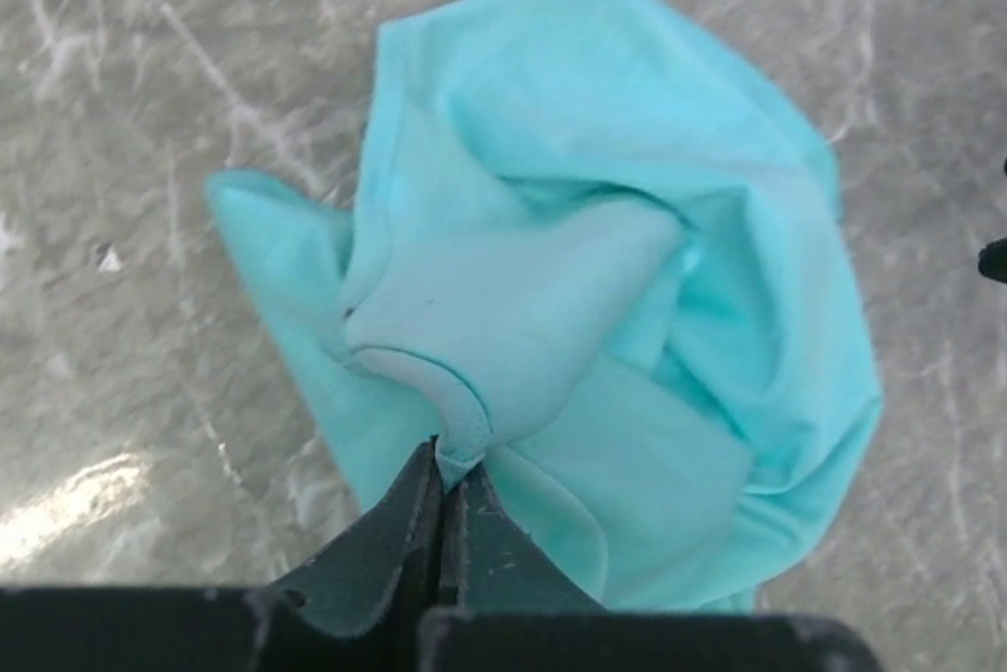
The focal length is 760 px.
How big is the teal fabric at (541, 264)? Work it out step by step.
Physical size ≈ 28.9 cm
Edges: (375, 77), (802, 558)
Size in the image = √((802 − 375)² + (558 − 77)²) = 643 px
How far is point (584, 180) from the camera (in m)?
0.34
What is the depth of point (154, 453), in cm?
30.4
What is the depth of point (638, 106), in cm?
36.6
